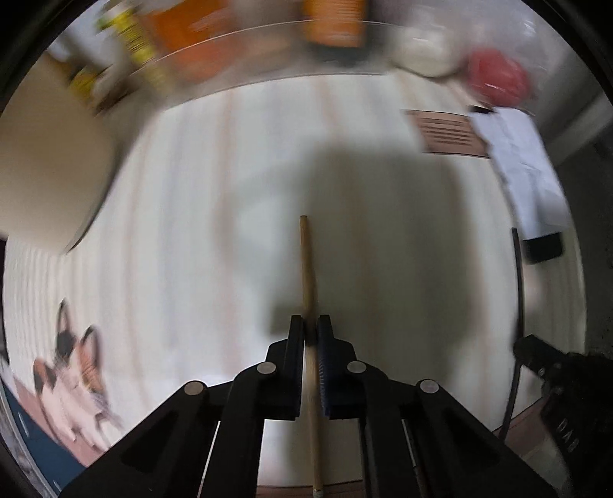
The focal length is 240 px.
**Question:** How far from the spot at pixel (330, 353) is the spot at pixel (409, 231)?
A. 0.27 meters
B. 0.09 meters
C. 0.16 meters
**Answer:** B

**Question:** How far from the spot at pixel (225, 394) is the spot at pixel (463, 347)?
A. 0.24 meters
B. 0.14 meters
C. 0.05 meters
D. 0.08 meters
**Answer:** B

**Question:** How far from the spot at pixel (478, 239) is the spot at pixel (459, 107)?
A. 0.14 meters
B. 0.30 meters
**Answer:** A

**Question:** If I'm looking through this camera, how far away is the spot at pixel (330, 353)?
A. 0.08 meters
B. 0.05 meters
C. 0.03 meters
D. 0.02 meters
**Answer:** A

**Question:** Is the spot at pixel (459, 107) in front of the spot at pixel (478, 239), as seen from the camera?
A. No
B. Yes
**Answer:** A

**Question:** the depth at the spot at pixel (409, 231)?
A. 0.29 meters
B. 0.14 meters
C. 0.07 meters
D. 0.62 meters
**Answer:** B

